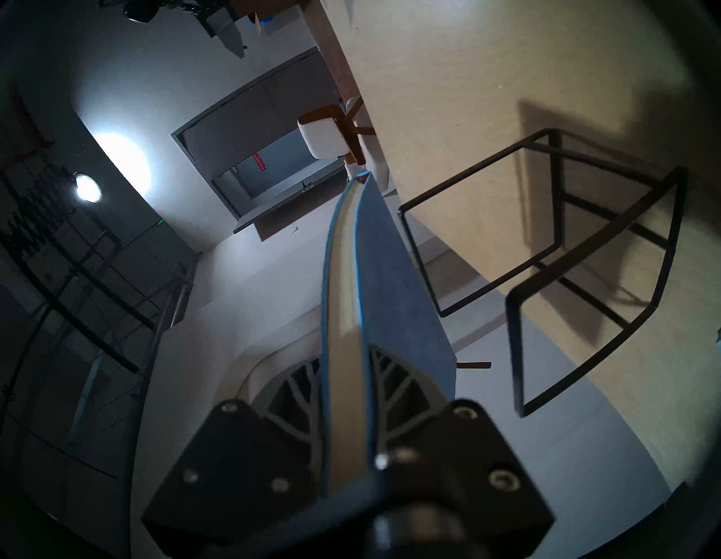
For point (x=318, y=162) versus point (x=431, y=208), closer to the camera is point (x=431, y=208).
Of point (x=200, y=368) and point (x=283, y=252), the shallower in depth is point (x=200, y=368).
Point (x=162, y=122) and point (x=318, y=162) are 9 ft apart.
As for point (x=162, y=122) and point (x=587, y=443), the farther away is point (x=162, y=122).
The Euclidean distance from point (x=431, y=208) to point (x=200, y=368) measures 7 ft.
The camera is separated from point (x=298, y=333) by 6 ft.
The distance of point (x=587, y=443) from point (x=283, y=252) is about 9 ft.
